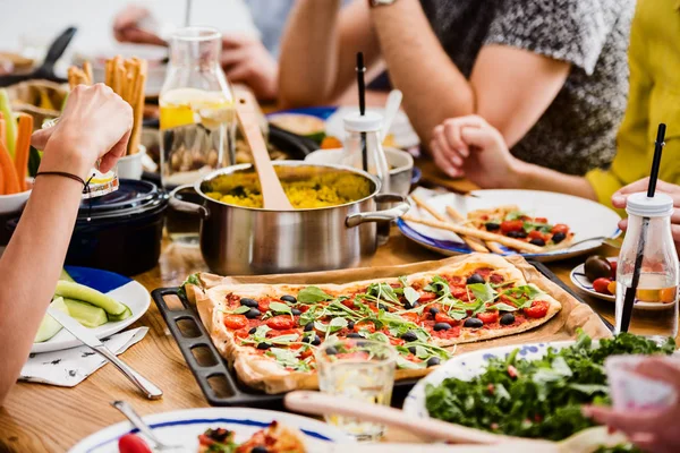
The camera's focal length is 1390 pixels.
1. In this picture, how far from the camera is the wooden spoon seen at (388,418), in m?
Somewhere near 1.131 m.
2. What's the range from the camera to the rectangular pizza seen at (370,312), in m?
It's about 1.498 m away.
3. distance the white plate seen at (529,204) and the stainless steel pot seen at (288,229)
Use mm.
I get 466 mm.
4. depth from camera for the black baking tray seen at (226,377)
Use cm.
136.7 cm, roughly.
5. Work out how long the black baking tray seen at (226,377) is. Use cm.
Maybe 43.0 cm.
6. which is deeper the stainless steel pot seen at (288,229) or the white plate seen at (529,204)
The white plate is further away.
